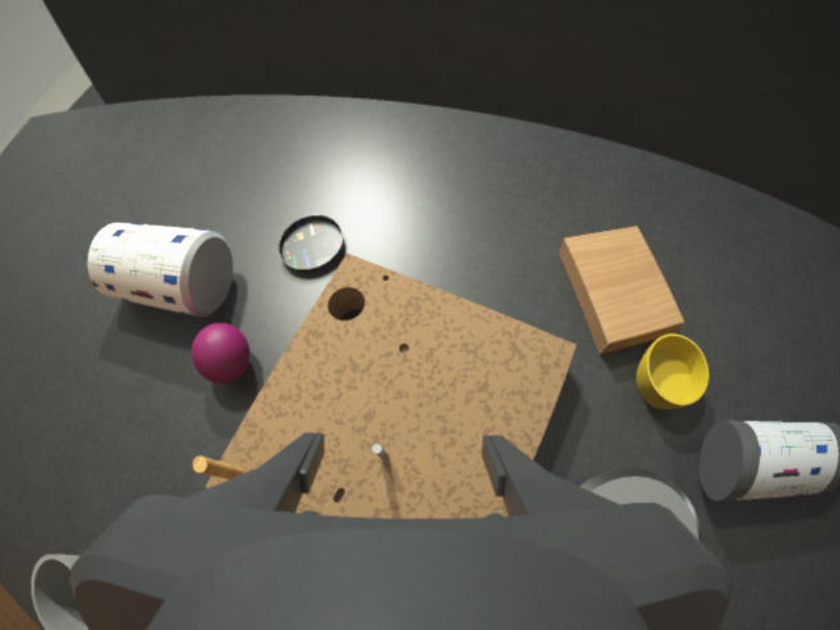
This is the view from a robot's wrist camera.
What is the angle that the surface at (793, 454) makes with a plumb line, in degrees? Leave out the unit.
87

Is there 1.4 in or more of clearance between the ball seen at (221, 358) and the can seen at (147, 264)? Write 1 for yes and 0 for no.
0

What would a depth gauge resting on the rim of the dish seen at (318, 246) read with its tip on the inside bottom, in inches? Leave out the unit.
0.3

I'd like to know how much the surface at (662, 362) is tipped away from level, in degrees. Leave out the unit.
0

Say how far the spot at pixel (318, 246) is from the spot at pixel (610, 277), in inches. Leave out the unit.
9.0

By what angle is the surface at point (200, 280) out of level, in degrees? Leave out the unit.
90

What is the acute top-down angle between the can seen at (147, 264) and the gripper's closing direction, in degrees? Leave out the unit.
12

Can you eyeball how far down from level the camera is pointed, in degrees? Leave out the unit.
64

